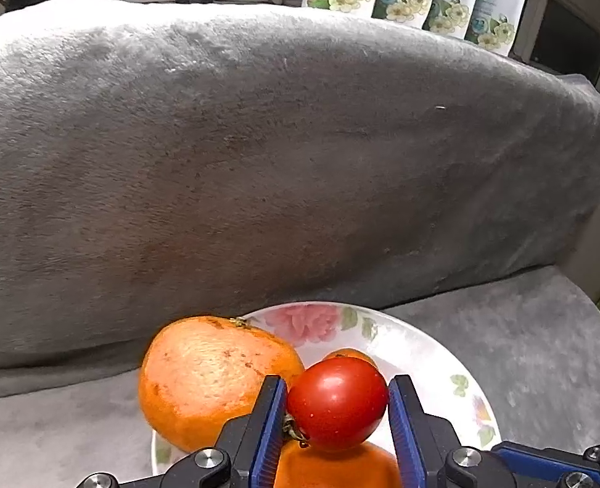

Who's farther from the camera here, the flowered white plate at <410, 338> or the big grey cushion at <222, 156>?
flowered white plate
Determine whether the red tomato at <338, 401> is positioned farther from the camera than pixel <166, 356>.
no
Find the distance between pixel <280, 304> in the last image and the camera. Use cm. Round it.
23
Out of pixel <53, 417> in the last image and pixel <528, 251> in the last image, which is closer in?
pixel <53, 417> in the last image
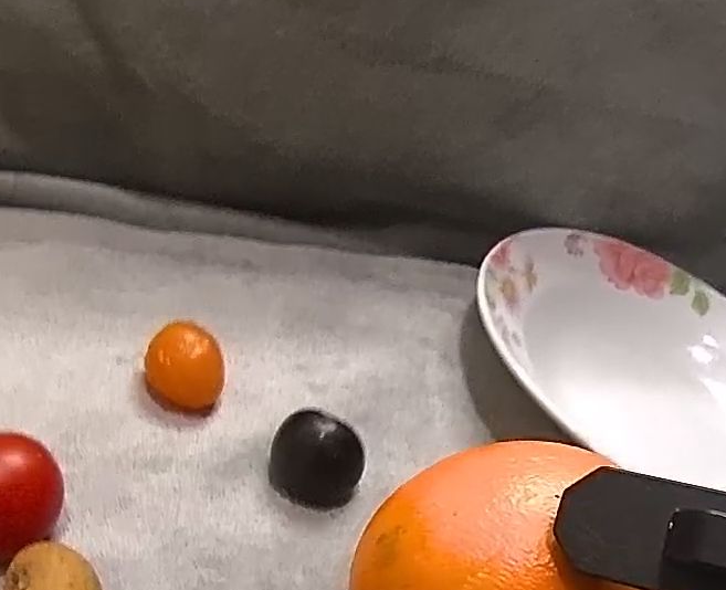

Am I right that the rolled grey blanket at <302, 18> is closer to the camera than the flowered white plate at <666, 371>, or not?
yes
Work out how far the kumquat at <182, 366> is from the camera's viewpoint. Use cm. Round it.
20
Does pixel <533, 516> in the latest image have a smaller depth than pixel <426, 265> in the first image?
yes
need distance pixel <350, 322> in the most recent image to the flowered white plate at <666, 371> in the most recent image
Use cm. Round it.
15
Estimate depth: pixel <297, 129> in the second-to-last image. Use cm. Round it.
17
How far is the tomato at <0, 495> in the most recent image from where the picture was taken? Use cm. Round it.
14
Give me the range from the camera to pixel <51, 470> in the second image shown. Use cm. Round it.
16
